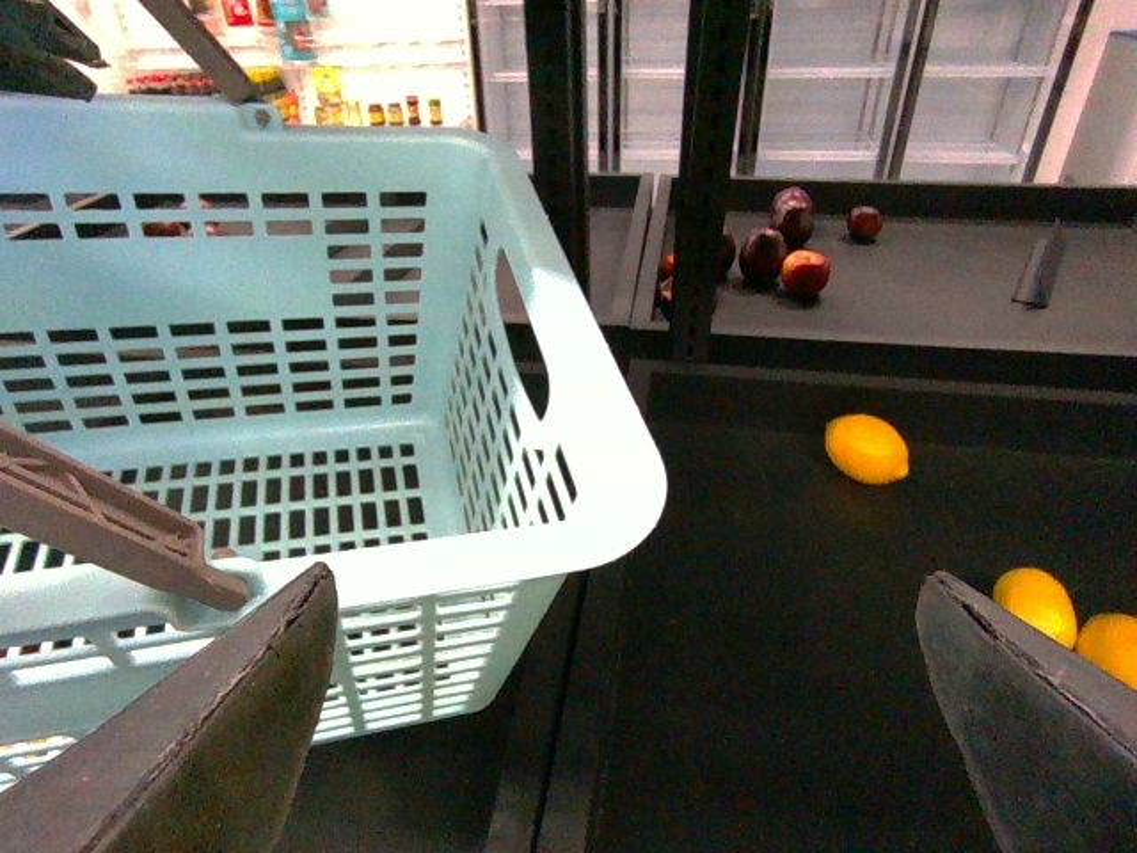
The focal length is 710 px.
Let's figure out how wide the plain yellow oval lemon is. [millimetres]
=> 84
